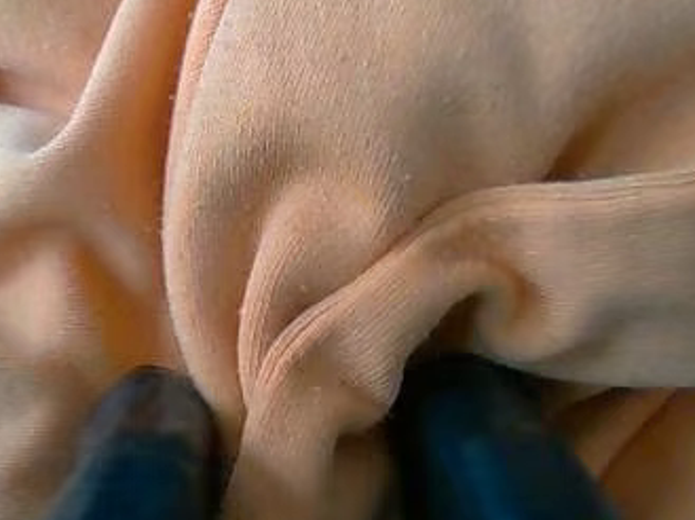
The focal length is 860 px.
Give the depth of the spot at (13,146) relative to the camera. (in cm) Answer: 10.1 centimeters
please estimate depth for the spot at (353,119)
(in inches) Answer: 3.1 inches
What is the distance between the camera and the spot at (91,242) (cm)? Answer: 9.5 centimeters
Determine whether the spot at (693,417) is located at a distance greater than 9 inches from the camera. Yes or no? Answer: No
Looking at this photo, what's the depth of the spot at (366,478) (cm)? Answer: 7.7 centimeters
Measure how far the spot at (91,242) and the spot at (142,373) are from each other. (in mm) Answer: 19 millimeters
